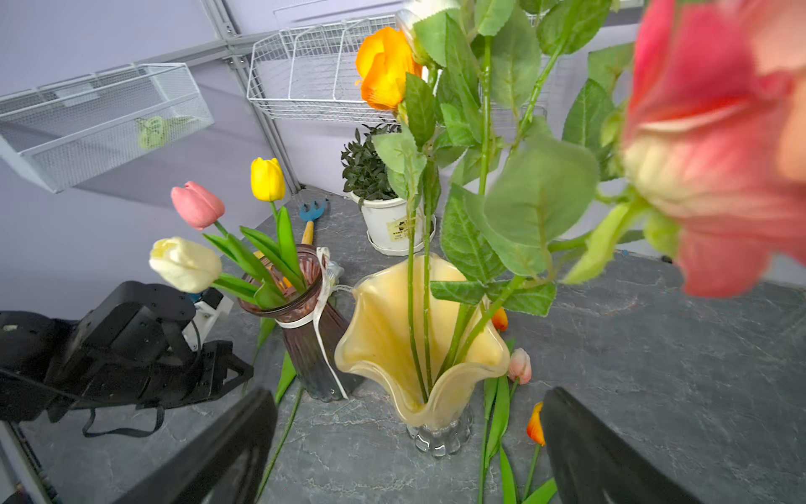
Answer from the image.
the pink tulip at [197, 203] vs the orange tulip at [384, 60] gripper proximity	the orange tulip
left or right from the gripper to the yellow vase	left
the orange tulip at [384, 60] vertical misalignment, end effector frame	11.1 centimetres up
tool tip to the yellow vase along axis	13.2 centimetres
